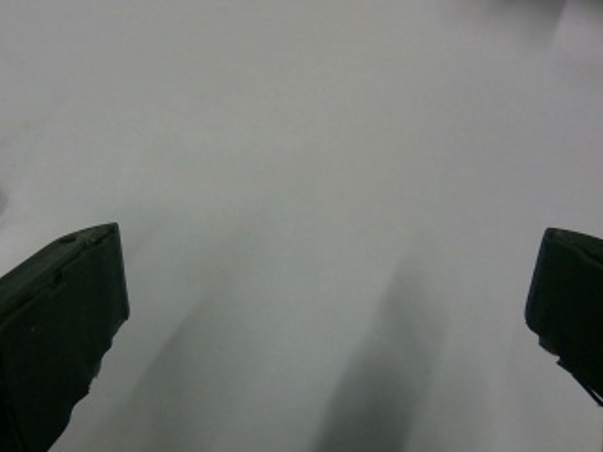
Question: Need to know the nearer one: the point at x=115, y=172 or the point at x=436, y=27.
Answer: the point at x=115, y=172

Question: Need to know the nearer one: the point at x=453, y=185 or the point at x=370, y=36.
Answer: the point at x=453, y=185

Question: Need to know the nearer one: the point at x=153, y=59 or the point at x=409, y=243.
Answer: the point at x=409, y=243

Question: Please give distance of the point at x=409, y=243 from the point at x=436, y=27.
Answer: about 16.4 cm

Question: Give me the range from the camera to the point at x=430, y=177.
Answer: about 17.4 cm

